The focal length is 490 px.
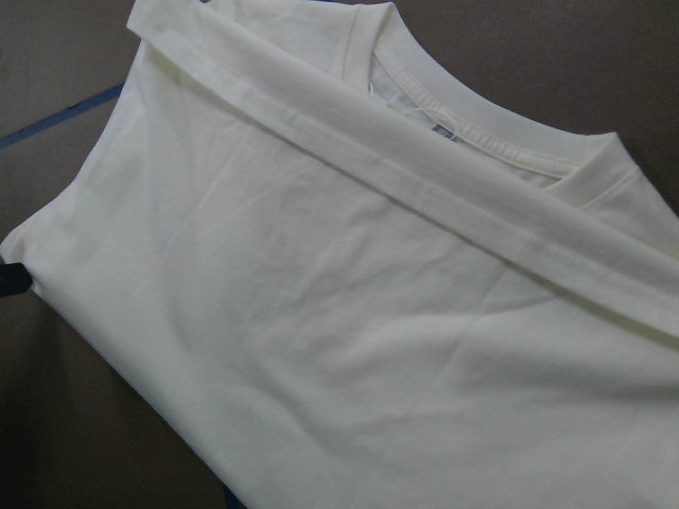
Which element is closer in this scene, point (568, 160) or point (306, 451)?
point (568, 160)

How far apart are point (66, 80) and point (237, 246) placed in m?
0.234

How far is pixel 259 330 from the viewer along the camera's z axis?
1.141 feet

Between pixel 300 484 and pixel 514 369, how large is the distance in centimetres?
15.9

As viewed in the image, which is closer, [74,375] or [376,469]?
[376,469]

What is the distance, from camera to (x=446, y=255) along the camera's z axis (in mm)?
307

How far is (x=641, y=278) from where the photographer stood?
272 millimetres

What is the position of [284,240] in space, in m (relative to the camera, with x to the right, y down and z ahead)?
(-0.039, -0.009, 0.345)

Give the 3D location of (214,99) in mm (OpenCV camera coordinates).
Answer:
(-96, -117, 373)

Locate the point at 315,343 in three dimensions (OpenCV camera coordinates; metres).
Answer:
(-0.017, 0.061, 0.333)

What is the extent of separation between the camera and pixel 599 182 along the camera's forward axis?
0.921ft

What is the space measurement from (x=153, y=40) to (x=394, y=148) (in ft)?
0.733

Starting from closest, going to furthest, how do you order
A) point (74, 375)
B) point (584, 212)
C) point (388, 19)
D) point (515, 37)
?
point (584, 212) < point (515, 37) < point (388, 19) < point (74, 375)

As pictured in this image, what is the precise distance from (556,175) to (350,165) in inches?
5.04

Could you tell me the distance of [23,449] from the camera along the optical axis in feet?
1.390

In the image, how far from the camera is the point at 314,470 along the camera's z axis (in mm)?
326

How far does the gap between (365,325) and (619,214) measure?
0.537ft

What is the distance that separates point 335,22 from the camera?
1.107ft

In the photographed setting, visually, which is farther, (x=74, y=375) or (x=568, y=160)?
(x=74, y=375)

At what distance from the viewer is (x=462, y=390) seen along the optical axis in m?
0.300

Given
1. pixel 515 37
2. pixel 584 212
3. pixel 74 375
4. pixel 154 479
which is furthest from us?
pixel 74 375

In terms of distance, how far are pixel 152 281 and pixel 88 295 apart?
0.199 feet

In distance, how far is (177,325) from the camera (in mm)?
368
